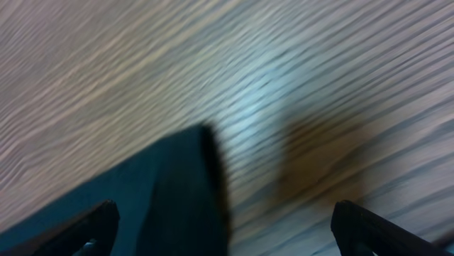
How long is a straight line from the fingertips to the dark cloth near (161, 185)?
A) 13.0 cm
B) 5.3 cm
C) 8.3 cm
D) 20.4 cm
B) 5.3 cm
